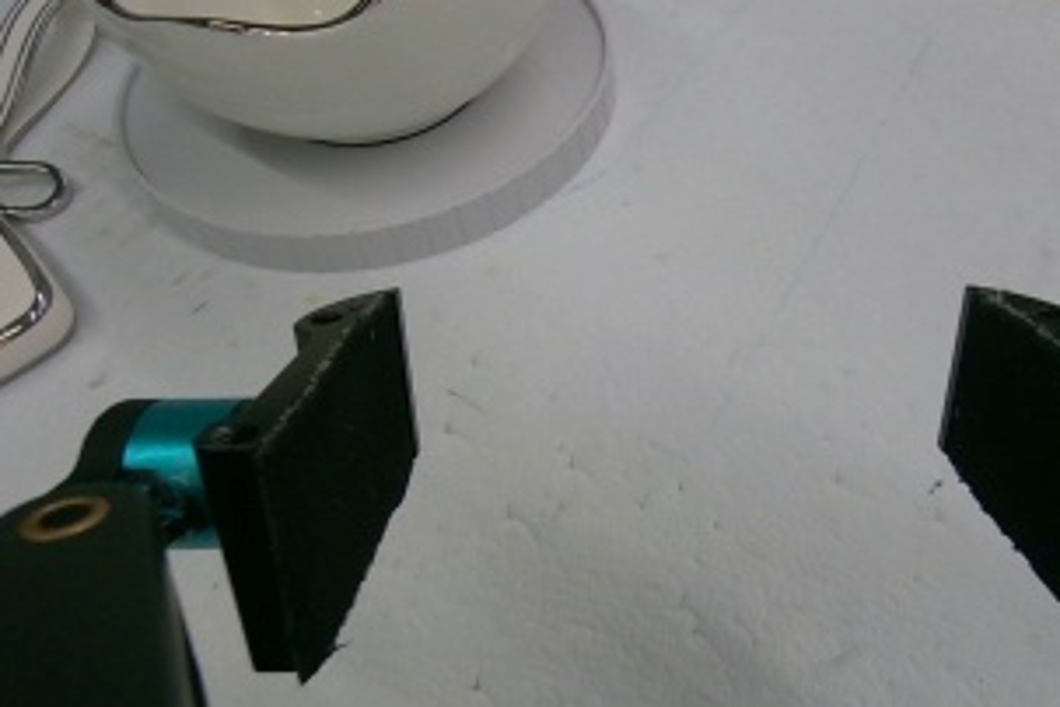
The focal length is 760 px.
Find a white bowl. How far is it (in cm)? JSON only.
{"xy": [337, 50], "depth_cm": 18.1}
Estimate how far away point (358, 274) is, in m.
0.23
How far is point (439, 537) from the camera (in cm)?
17.8
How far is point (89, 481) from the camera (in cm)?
7.9
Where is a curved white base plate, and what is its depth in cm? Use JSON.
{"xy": [288, 204], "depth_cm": 22.5}
